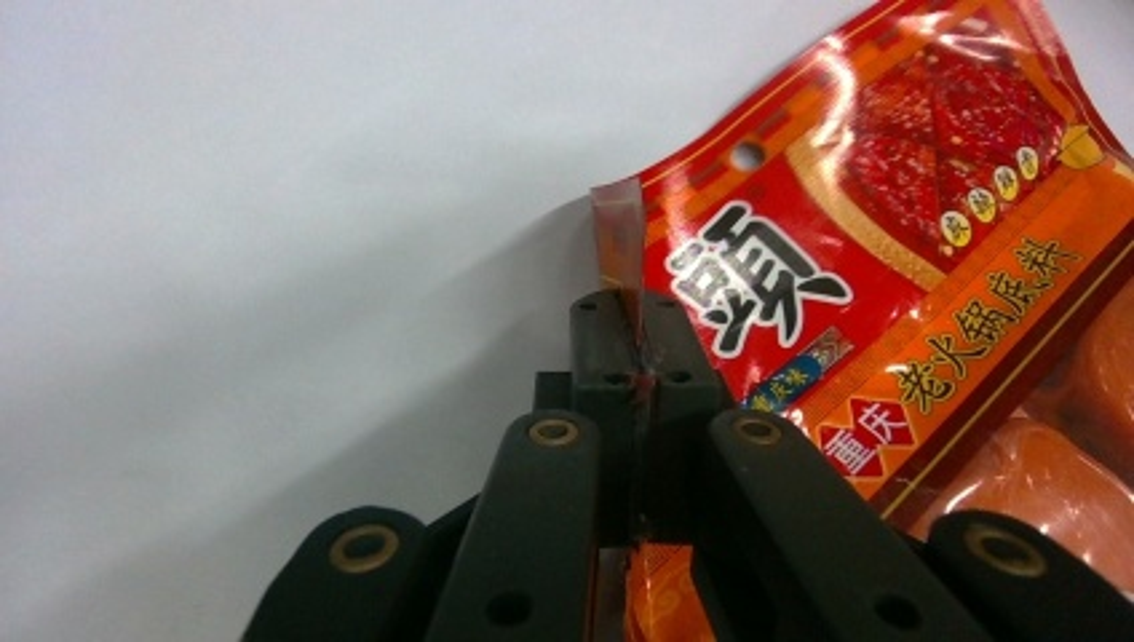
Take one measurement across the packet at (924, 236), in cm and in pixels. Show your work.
Physical size: about 8.8 cm
Opposite edges: (758, 94), (1059, 352)
Size in the image = sqrt((1059 - 758)^2 + (352 - 94)^2) = 396 px
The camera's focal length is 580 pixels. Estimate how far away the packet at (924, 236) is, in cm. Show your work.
Distance from the camera = focal length * physical size / size in the image = 580 * 8.8 / 396 = 12.9 cm
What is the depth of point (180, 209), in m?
0.115
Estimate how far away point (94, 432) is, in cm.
9.8
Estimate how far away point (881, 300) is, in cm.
12.5
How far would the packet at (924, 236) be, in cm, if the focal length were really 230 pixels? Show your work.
Distance from the camera = focal length * physical size / size in the image = 230 * 8.8 / 396 = 5.1 cm
